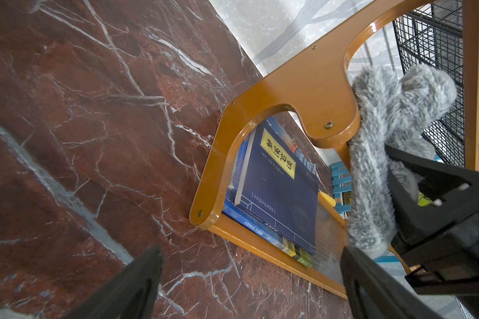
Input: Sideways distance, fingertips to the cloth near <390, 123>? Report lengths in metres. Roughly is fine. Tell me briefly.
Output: Around 0.11m right.
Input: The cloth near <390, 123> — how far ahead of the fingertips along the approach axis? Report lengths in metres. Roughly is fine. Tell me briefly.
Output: The cloth near <390, 123> is 0.08m ahead.
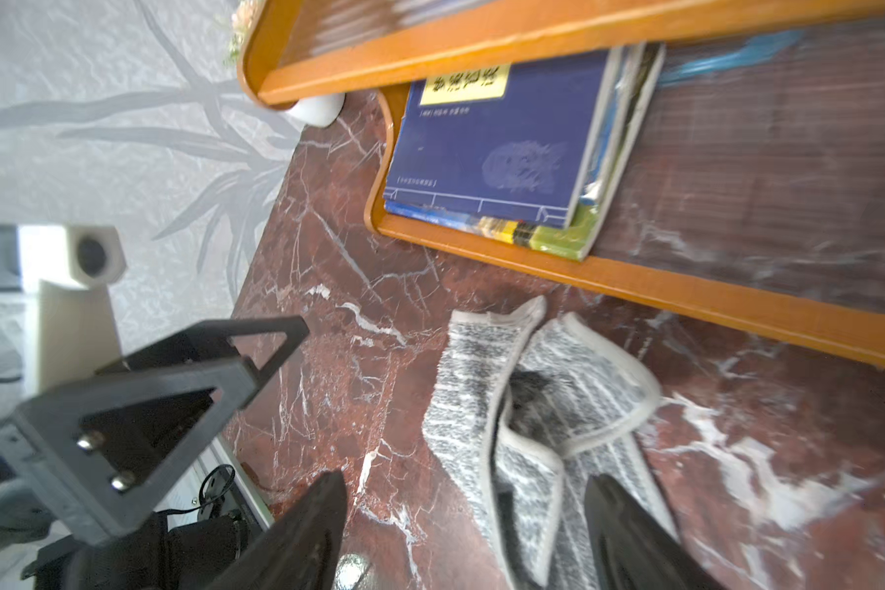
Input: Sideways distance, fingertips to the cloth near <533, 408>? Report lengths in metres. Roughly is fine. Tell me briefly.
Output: Around 0.04m right.
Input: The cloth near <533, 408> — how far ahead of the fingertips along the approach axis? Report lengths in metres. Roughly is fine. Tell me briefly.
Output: The cloth near <533, 408> is 0.10m ahead.
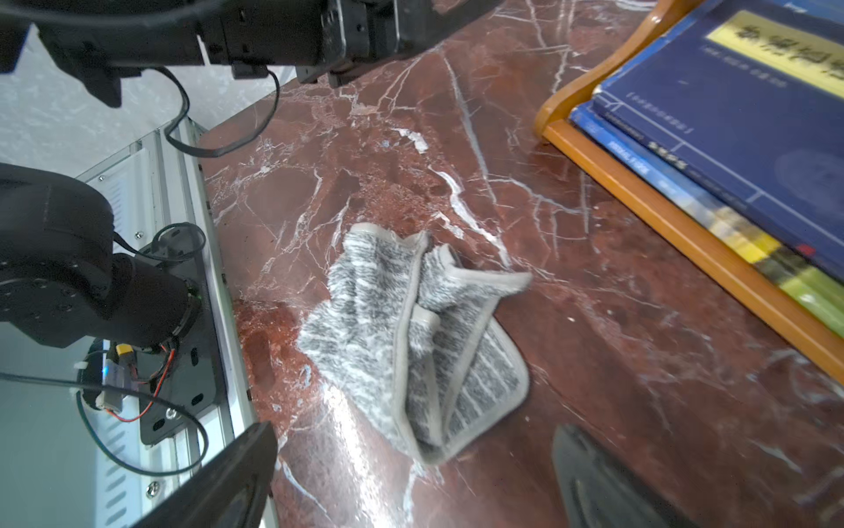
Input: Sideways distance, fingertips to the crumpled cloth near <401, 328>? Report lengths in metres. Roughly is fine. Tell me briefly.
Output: Around 0.01m left.
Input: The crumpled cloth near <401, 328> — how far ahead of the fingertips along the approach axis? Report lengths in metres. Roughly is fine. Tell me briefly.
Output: The crumpled cloth near <401, 328> is 0.09m ahead.
